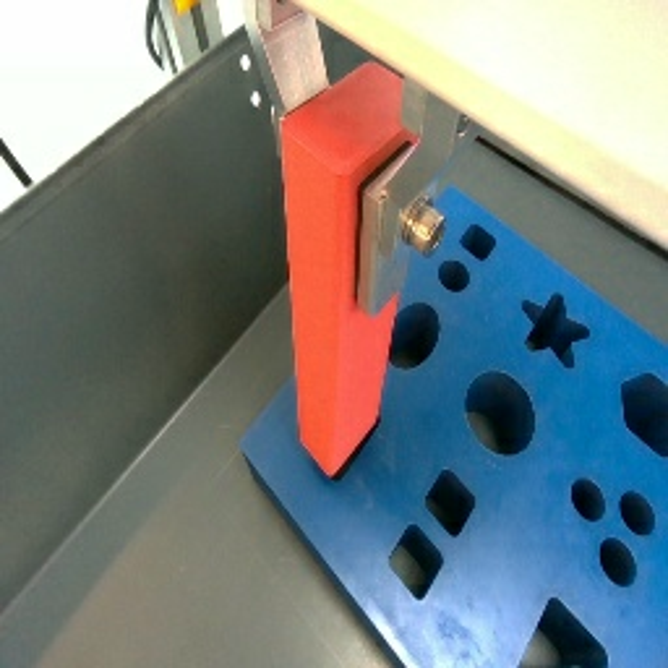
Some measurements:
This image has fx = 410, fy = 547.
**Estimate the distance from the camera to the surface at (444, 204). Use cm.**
32.5 centimeters from the camera.

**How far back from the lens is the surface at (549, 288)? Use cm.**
Approximately 29.1 centimeters.

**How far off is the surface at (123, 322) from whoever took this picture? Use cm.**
It's roughly 26.3 centimeters from the lens.

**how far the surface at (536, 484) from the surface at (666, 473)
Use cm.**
It comes to 7.7 centimeters.

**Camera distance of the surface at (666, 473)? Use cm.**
Around 23.6 centimeters.

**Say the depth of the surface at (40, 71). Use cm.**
That's 50.2 centimeters.

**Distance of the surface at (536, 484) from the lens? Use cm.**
It's about 23.6 centimeters away.

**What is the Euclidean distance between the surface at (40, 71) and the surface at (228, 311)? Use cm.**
That's roughly 40.5 centimeters.

